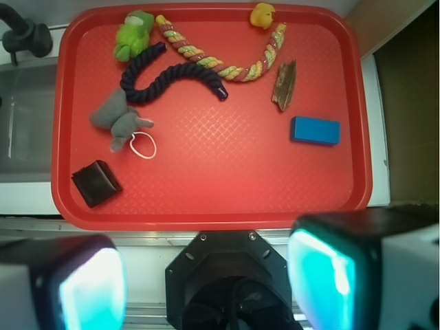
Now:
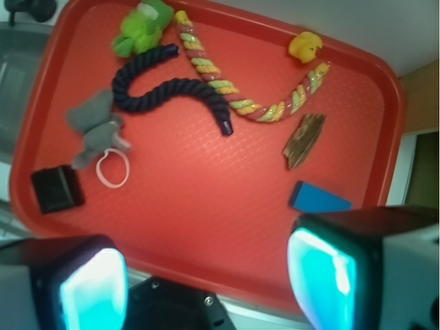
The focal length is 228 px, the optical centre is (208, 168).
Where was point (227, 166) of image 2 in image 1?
[232, 123]
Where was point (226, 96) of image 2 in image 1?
[214, 68]
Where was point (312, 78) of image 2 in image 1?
[276, 36]
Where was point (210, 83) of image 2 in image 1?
[198, 62]
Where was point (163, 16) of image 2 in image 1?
[147, 22]
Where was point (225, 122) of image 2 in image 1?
[219, 88]
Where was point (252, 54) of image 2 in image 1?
[224, 33]
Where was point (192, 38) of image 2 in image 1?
[174, 33]
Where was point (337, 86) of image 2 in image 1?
[297, 38]
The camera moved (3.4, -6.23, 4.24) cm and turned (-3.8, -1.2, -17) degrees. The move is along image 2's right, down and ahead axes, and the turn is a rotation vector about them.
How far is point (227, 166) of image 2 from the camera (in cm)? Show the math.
In image 1: (232, 123)
Lens distortion: small
Corrected for the turn = (232, 123) rotated by (3.8, 1.2, 17) degrees = (252, 117)
Parallax in y = 117 − 166 = -49 px
Pixels from centre = 117 − 168 = -51 px
Depth = (focal length × move down − pixels from centre × move ahead) / parallax = (228 × (-6.23) − (-51) × 4.24) / (-49) = (-1420.44 − (-216.24)) / (-49) = -1204.2 / (-49) = 24.6 cm
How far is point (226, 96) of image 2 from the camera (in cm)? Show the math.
In image 1: (214, 68)
Lens distortion: small
Corrected for the turn = (214, 68) rotated by (3.8, 1.2, 17) degrees = (251, 57)
Parallax in y = 57 − 96 = -39 px
Pixels from centre = 57 − 168 = -111 px
Depth = (focal length × move down − pixels from centre × move ahead) / parallax = (228 × (-6.23) − (-111) × 4.24) / (-39) = (-1420.44 − (-470.64)) / (-39) = -949.8 / (-39) = 24.4 cm
